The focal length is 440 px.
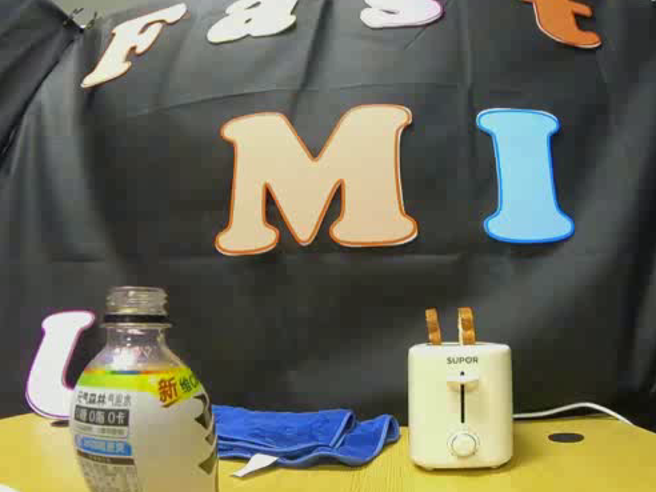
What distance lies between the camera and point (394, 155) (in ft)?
2.666

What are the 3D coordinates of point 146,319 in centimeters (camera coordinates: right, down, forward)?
(-7.8, 3.1, 16.9)

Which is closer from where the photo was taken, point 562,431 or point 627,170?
point 562,431

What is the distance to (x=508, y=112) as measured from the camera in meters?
0.802

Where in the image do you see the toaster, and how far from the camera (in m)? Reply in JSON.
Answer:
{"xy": [462, 404], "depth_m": 0.464}

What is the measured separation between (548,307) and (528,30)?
0.772m

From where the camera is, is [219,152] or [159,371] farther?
[219,152]

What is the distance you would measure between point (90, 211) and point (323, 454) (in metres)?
0.870

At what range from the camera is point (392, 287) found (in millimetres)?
778

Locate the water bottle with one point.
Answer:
[143, 444]

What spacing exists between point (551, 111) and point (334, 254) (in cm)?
57.3

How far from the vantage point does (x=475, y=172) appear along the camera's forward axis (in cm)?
79.3

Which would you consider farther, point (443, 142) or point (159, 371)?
point (443, 142)

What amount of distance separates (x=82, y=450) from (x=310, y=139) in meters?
0.787

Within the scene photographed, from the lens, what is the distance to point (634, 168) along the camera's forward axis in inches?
28.39

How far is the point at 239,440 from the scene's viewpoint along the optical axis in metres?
0.555

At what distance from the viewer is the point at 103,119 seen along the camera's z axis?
100.9 centimetres

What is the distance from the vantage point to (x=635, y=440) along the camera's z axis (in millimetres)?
456

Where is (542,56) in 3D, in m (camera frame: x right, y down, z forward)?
(0.453, -0.535, 0.831)
